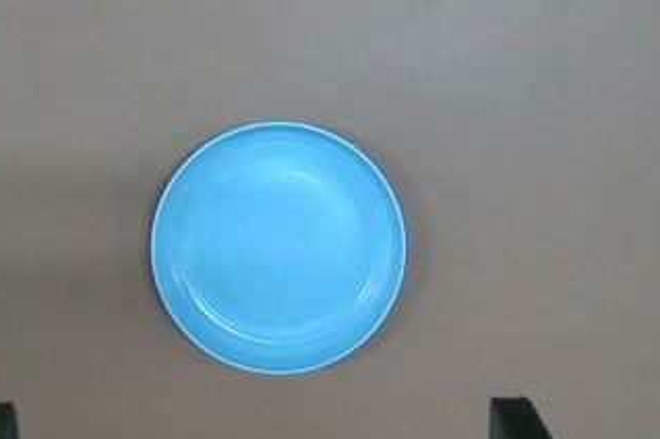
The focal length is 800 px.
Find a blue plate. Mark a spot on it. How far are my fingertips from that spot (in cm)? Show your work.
Where the fingertips would meet: at (256, 411), depth ≈ 16.4 cm
Blue plate: at (278, 228), depth ≈ 63.9 cm
Forward = object depth − fingertip depth = 63.9 − 16.4 = 47.5 cm
Right of the fingertips ≈ -1.4 cm
Down from the fingertips ≈ 2.7 cm
Total distance = √(forward² + right² + down²) = √(47.5² + (-1.4)² + 2.7²) = 47.6 cm
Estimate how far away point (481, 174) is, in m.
0.64
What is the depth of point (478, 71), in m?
0.64
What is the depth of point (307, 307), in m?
0.64
